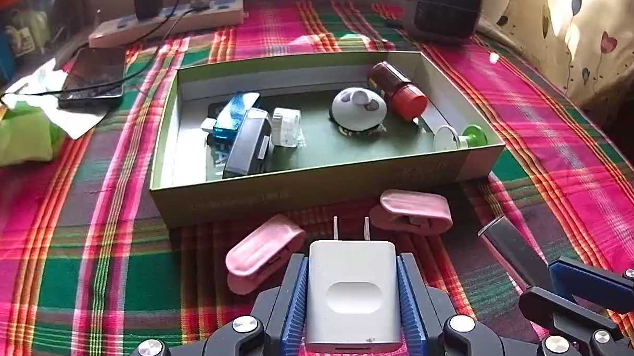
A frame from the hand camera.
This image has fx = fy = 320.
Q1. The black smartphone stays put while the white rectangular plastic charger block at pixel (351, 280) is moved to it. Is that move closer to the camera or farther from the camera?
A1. farther

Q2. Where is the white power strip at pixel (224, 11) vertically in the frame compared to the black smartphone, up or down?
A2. up

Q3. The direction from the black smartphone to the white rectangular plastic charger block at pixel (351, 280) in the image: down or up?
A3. down

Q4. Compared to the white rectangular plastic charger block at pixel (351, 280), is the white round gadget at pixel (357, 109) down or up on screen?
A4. up

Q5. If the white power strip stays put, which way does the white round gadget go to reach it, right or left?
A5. left

